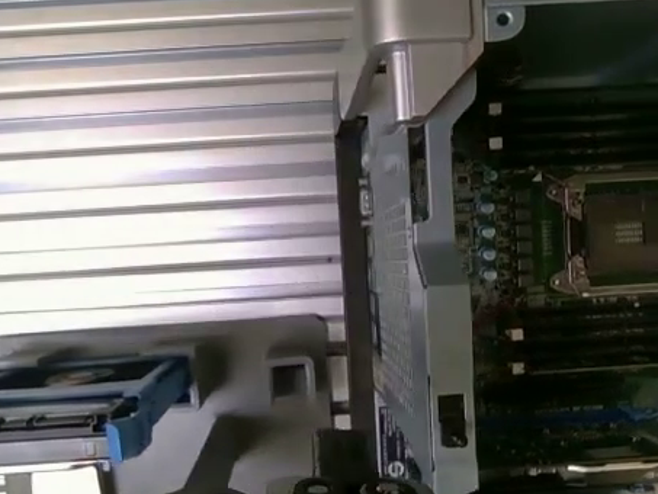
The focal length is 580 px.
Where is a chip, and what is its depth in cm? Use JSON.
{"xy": [632, 227], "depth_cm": 35.6}
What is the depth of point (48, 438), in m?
0.227
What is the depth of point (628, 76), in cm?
34.1
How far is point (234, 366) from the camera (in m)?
0.377
